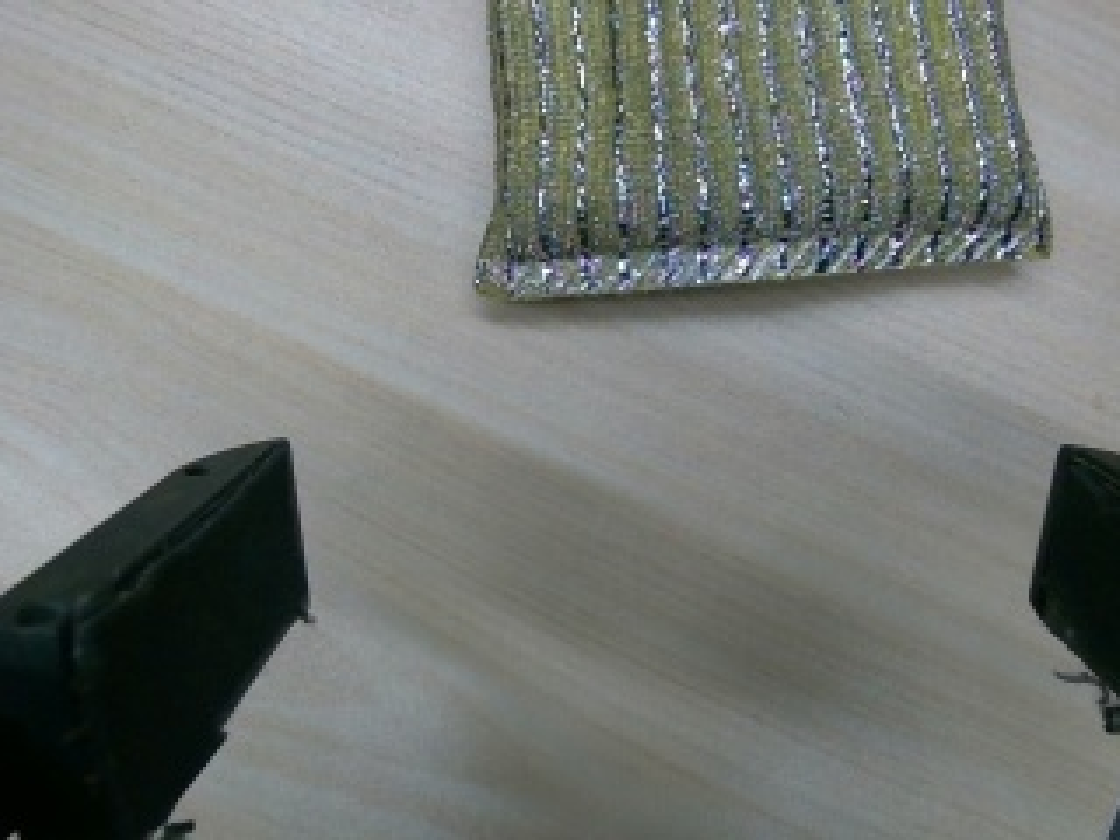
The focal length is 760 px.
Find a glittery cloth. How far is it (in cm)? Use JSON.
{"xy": [747, 141], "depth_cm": 13.1}
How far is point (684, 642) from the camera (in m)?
0.129
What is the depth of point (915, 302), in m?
0.136
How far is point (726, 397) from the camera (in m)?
0.133
